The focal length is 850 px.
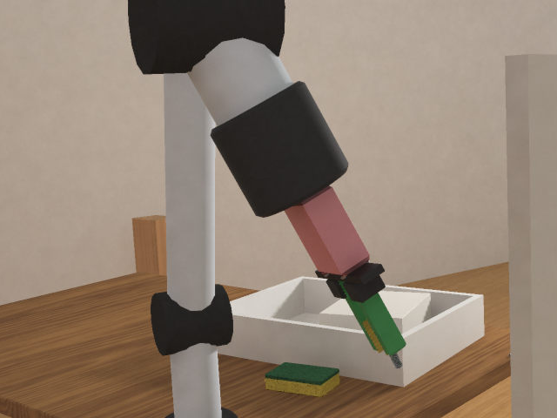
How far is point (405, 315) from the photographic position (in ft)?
4.562

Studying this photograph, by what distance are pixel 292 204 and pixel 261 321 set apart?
2.934 feet

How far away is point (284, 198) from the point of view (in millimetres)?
556

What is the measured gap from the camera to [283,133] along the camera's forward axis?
1.801 ft

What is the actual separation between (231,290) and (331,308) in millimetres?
562

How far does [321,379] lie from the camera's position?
1.259 m

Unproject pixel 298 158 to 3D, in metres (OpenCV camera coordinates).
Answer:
(0.013, -0.033, 0.551)

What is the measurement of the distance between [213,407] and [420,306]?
0.520 metres

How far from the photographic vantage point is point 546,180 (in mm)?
703

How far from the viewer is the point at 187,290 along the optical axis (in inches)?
41.01

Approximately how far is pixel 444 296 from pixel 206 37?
1.089 metres

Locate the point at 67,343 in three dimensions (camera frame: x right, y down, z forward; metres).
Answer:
(-0.401, 0.256, 1.623)

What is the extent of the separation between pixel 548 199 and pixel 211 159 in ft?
1.415

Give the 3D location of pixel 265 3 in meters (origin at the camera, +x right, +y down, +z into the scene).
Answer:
(-0.009, -0.133, 0.548)

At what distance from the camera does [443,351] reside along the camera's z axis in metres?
1.381

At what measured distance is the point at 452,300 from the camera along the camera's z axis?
152.6 cm

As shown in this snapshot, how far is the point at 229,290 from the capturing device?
1989 millimetres

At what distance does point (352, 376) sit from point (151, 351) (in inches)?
15.86
